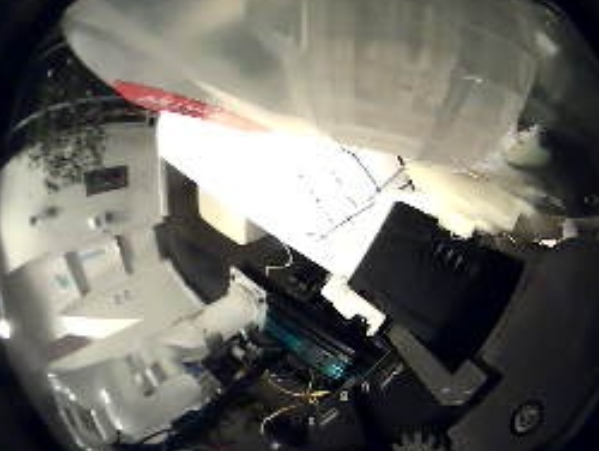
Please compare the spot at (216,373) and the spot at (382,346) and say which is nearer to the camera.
The spot at (382,346).
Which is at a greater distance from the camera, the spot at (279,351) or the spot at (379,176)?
The spot at (279,351).
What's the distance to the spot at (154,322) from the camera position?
2.191 meters.
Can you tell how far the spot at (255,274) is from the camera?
0.474 meters.
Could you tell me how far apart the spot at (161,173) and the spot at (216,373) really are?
3.049 meters.
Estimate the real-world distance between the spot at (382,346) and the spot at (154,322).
3.319 meters.
